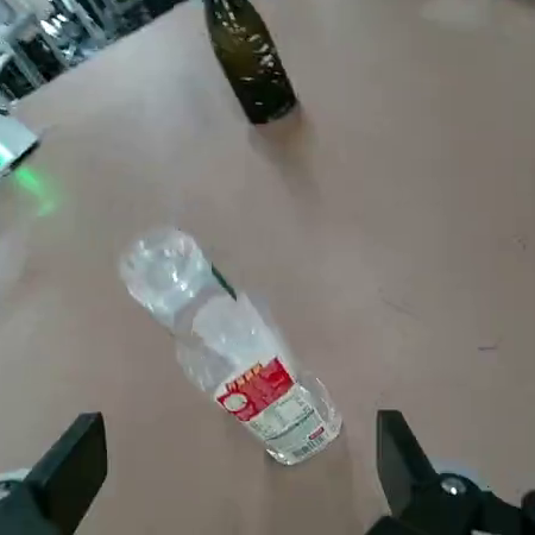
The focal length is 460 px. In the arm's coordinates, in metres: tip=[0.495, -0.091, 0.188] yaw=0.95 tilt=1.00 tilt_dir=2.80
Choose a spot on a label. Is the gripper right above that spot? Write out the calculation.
Label: pixel (264, 398)
Where the gripper would land: below the picture
Offset right in the picture: about -0.035 m
Offset up in the picture: about 0.061 m
Picture right, in the arm's axes = (cos(yaw), sin(yaw)) = (cos(0.95), sin(0.95)) = (0.582, 0.813)
Picture up, in the arm's axes = (-sin(yaw), cos(yaw)) = (-0.813, 0.582)
Move = offset right * picture right + offset up * picture up = -0.035 * (0.582, 0.813) + 0.061 * (-0.813, 0.582) = (-0.070, 0.007) m
Goal = tip + move = (0.495, -0.091) + (-0.070, 0.007) = (0.425, -0.084) m
Distance to move = sqrt((-0.070)^2 + 0.007^2) = 0.070 m
Lined up (within 0.02 m)? 0.070 >= 0.02, so no
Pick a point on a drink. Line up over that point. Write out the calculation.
Drink: pixel (233, 353)
Where the gripper would land: below the picture
Offset right in the picture: about -0.038 m
Offset up in the picture: about 0.072 m
Picture right, in the arm's axes = (cos(yaw), sin(yaw)) = (cos(0.95), sin(0.95)) = (0.582, 0.813)
Picture up, in the arm's axes = (-sin(yaw), cos(yaw)) = (-0.813, 0.582)
Move = offset right * picture right + offset up * picture up = -0.038 * (0.582, 0.813) + 0.072 * (-0.813, 0.582) = (-0.081, 0.011) m
Goal = tip + move = (0.495, -0.091) + (-0.081, 0.011) = (0.414, -0.080) m
Distance to move = sqrt((-0.081)^2 + 0.011^2) = 0.082 m
Lined up before moving (within 0.02 m)? 0.082 >= 0.02, so no
